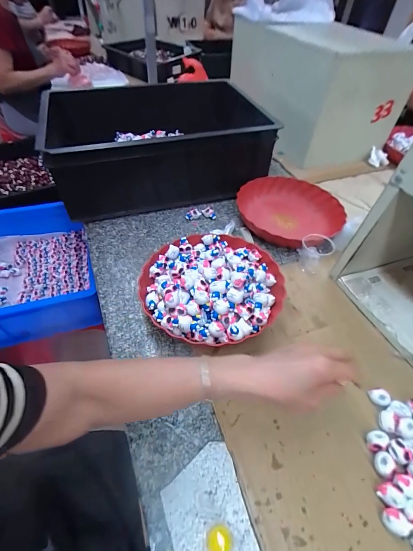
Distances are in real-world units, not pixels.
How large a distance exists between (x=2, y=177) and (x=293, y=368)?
4.513 ft

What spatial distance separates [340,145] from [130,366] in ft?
2.89

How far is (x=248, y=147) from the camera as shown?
2.063 ft

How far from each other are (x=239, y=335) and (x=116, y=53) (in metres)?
1.93

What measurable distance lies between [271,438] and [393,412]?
16.9 centimetres

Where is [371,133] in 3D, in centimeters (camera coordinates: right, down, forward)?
(49.5, -42.4, 83.6)

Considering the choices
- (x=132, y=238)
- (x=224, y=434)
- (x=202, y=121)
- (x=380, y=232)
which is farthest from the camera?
(x=202, y=121)

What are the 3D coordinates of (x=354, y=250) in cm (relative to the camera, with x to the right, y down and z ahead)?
(26.1, -4.4, 49.3)

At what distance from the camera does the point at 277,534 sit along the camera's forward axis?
12.02 inches

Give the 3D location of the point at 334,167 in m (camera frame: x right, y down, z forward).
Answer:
(0.404, -0.341, 0.884)

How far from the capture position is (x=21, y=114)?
1.48 m

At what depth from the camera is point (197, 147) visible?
599 millimetres

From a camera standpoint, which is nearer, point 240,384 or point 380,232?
point 240,384

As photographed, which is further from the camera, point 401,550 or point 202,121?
point 202,121

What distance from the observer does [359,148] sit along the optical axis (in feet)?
2.85

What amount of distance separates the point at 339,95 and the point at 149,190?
21.63 inches

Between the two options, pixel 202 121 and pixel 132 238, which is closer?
pixel 132 238

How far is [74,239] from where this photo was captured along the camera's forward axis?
942mm

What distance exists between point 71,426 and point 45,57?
7.661 ft

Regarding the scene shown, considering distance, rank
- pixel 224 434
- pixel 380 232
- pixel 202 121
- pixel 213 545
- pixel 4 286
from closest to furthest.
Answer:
pixel 213 545, pixel 224 434, pixel 380 232, pixel 4 286, pixel 202 121

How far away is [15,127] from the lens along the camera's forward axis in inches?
62.87

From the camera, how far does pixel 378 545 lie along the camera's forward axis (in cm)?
30.4

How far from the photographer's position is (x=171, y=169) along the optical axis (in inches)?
24.83
